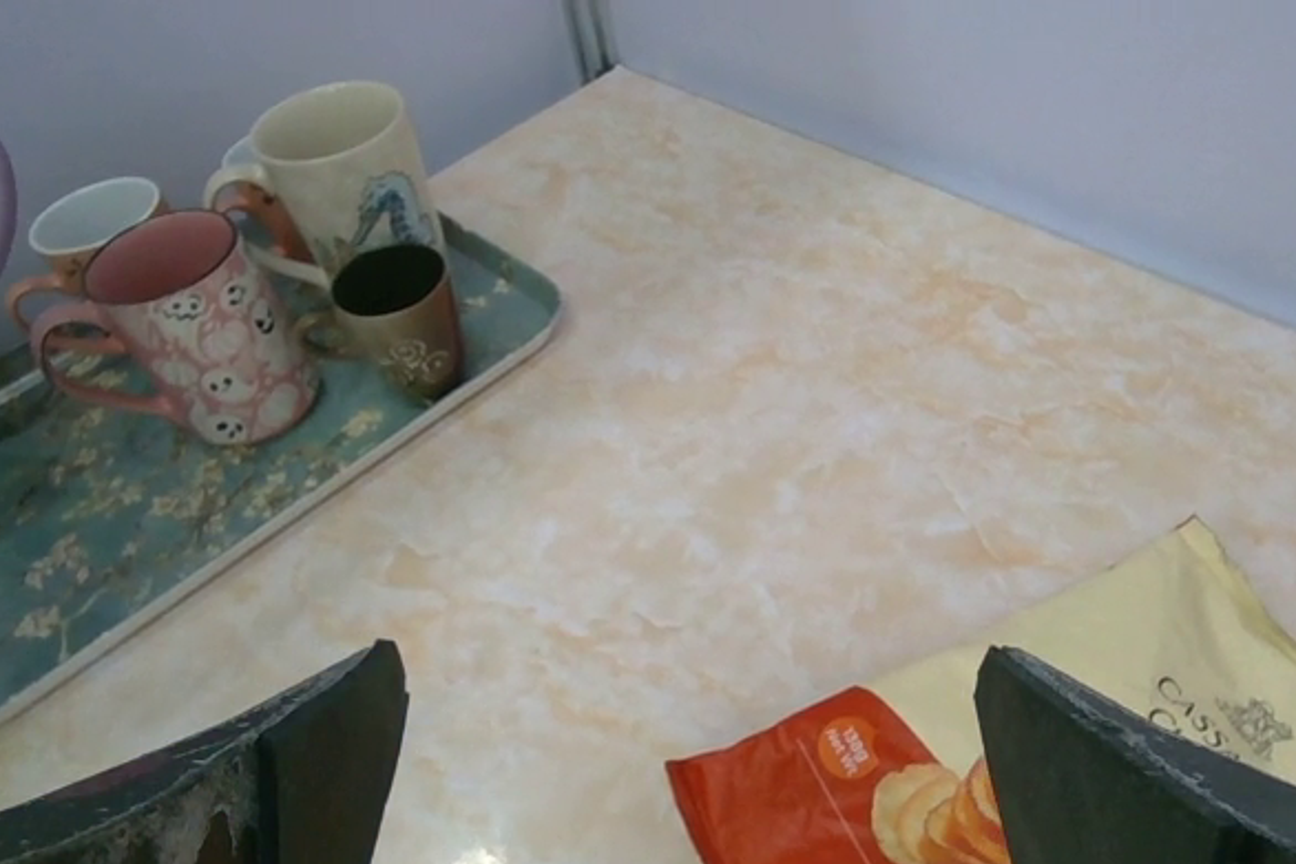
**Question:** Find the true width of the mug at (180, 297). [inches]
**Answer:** around 5.0 inches

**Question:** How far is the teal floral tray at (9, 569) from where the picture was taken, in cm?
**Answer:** around 55.8 centimetres

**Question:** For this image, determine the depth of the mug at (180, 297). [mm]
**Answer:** around 506 millimetres

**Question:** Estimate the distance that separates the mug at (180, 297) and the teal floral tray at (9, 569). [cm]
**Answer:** around 20.3 centimetres

